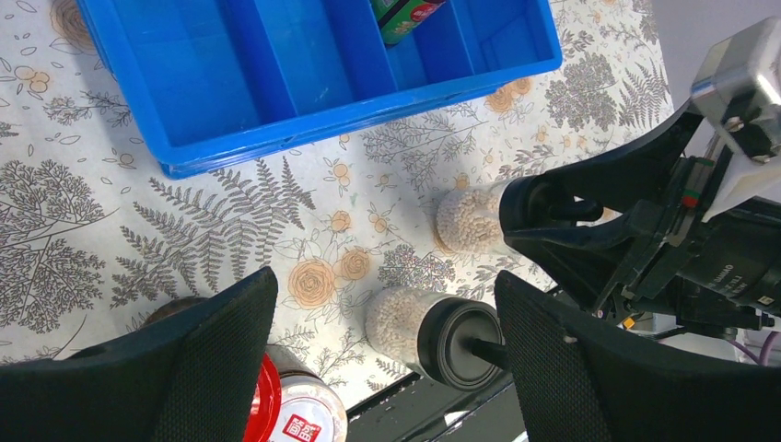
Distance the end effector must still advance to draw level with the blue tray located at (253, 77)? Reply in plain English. The blue tray located at (253, 77) is 19.7 centimetres ahead.
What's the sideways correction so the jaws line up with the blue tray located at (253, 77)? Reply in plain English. It's 10.4 centimetres to the left.
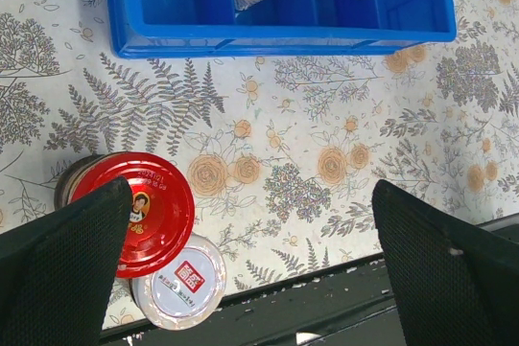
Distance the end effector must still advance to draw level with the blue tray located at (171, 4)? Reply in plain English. The blue tray located at (171, 4) is 24.5 centimetres ahead.
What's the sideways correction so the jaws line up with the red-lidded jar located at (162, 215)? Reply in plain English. It's 5.0 centimetres to the left.
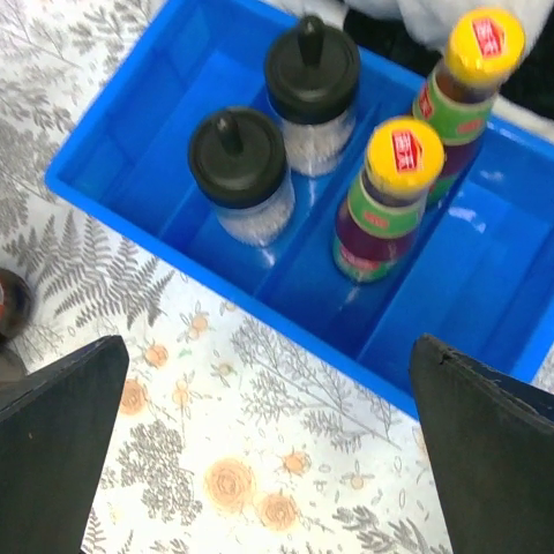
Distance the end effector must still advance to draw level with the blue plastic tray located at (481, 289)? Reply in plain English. The blue plastic tray located at (481, 289) is 16.4 centimetres ahead.
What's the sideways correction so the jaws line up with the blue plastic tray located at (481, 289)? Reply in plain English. It's 16.8 centimetres to the right.
